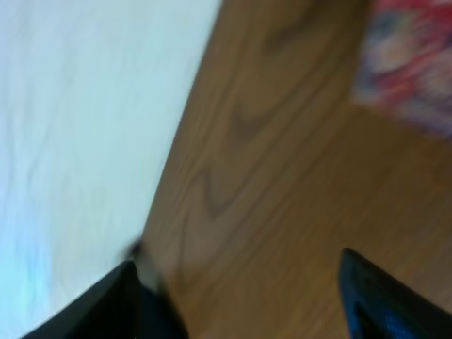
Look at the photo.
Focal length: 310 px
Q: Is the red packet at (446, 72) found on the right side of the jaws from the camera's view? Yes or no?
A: yes
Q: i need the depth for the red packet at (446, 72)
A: roughly 6.1 in
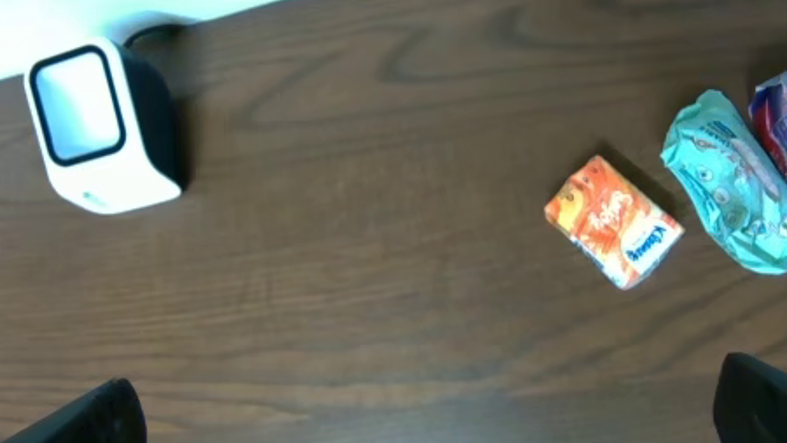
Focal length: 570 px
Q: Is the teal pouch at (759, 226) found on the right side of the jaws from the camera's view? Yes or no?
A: yes
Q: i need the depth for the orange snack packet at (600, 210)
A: roughly 14.3 in
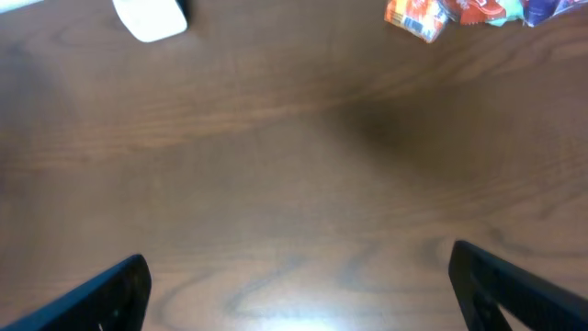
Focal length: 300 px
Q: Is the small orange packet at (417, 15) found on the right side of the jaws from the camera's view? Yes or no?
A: yes
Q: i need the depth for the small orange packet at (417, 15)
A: roughly 14.8 in
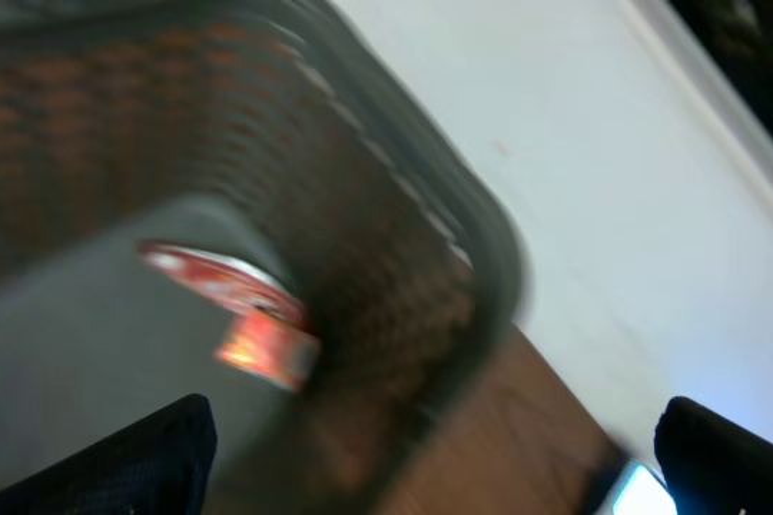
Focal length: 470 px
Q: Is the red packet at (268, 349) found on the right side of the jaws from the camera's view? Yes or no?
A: no
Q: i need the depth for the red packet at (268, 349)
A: roughly 16.6 in
